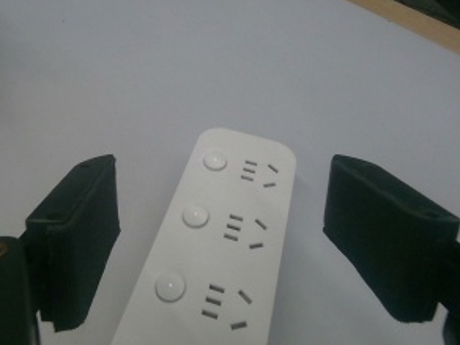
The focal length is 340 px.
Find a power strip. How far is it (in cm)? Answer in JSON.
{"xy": [221, 243], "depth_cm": 18.2}
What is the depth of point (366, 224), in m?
0.084
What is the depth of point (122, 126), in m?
0.279
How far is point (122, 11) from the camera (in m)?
0.396
